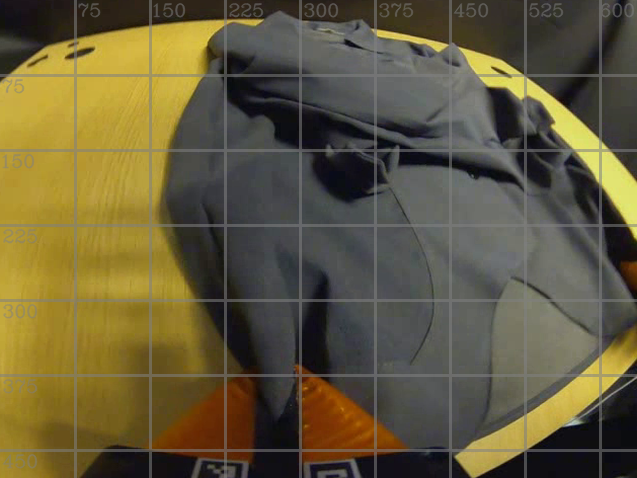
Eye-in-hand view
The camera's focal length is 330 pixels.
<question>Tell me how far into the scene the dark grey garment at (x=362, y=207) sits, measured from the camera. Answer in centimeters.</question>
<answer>approx. 19.9 centimeters</answer>
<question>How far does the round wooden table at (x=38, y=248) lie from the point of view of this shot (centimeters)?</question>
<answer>approx. 14.6 centimeters</answer>
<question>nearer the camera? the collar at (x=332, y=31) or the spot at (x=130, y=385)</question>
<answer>the spot at (x=130, y=385)</answer>
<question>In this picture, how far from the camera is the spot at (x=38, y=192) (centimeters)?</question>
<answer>approx. 17.3 centimeters</answer>
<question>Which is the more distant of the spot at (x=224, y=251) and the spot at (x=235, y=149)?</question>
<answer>the spot at (x=235, y=149)</answer>
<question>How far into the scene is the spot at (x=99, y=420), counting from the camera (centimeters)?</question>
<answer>approx. 10.0 centimeters</answer>
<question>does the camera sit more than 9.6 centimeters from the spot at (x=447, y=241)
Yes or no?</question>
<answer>yes</answer>
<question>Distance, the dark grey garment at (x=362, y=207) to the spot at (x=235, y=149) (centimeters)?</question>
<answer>approx. 9.8 centimeters</answer>
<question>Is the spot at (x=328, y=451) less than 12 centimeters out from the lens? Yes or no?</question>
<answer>yes</answer>
